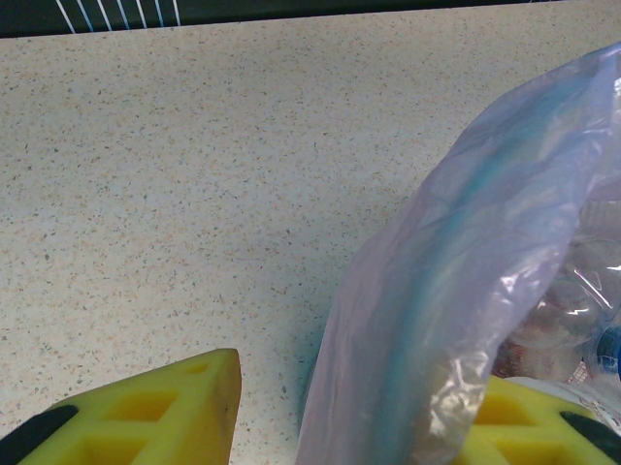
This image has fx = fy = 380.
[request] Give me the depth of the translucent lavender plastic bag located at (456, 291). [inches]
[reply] Around 2.3 in.
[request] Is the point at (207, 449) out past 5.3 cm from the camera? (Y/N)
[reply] Y.
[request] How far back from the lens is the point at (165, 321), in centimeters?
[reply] Around 31.9 cm.
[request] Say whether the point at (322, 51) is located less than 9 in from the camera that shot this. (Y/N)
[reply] N.
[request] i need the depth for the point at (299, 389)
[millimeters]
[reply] Around 319 mm.
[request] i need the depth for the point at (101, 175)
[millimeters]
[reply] Around 352 mm.
